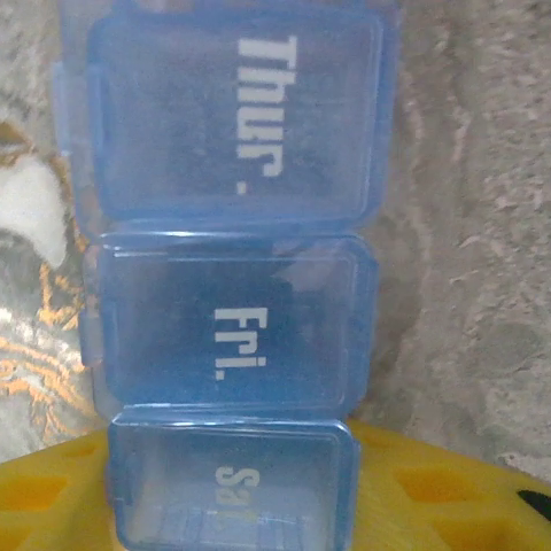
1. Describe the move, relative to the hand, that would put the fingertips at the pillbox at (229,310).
0.0 centimetres left / 3.9 centimetres up / 1.1 centimetres back.
